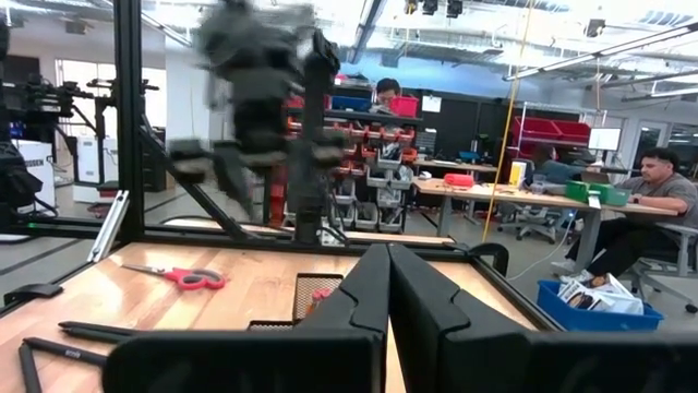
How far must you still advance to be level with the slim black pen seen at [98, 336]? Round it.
22 centimetres
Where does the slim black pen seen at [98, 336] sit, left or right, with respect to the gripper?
left
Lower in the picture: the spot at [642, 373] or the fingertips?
the spot at [642, 373]
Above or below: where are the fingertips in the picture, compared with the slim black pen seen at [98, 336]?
above
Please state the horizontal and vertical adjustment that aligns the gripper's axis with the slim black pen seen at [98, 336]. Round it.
30 centimetres left, then 23 centimetres down
